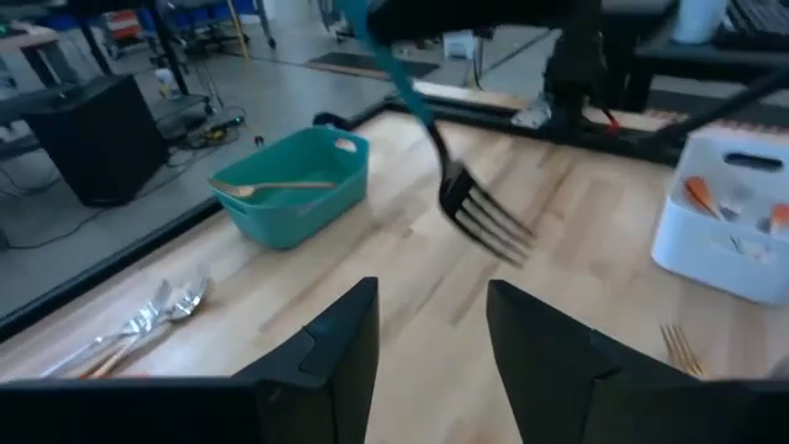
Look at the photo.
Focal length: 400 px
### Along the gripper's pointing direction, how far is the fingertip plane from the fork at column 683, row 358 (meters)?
Something like 0.197 meters.

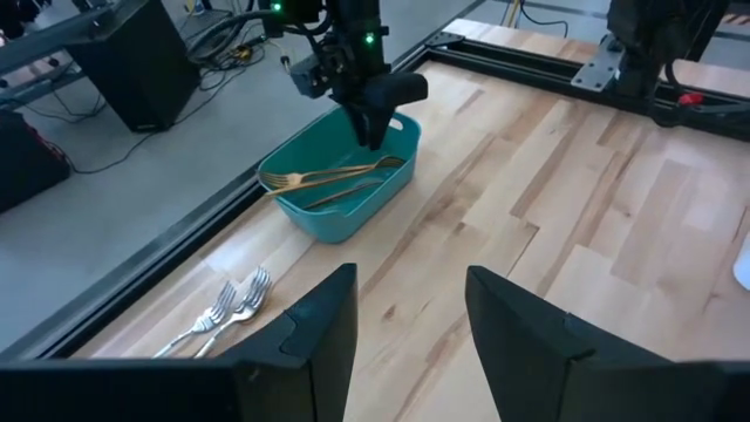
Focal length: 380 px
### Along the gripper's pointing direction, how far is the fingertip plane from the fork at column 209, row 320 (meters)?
Something like 0.282 meters.

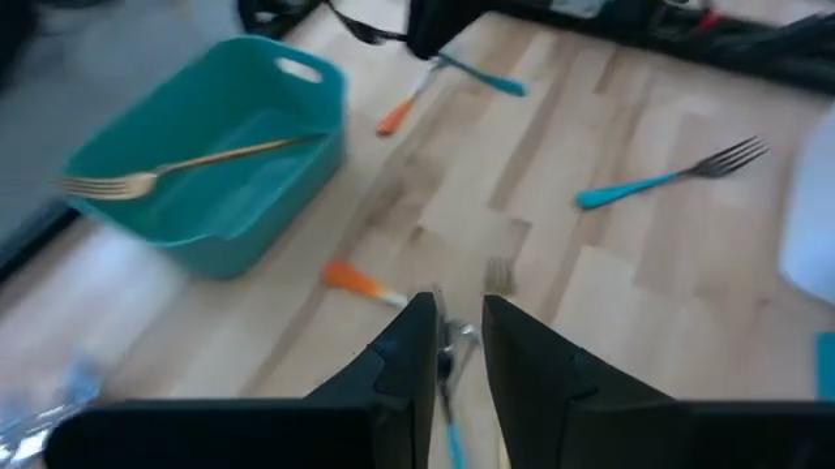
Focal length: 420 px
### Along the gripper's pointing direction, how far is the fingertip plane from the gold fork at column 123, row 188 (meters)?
Something like 0.216 meters.

